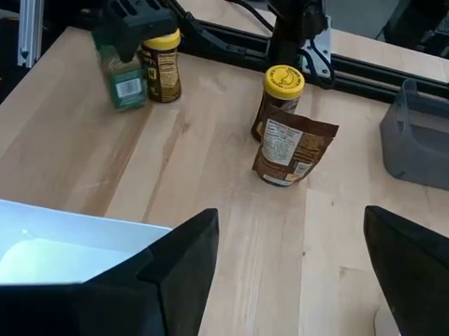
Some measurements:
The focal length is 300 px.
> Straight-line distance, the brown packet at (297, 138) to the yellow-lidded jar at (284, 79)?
They're about 7.9 centimetres apart.
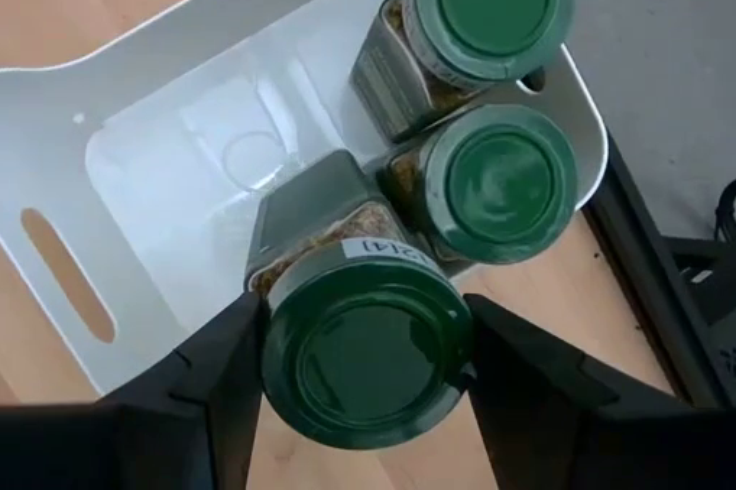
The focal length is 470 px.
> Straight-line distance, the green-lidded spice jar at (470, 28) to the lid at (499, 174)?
They're about 4.1 centimetres apart.
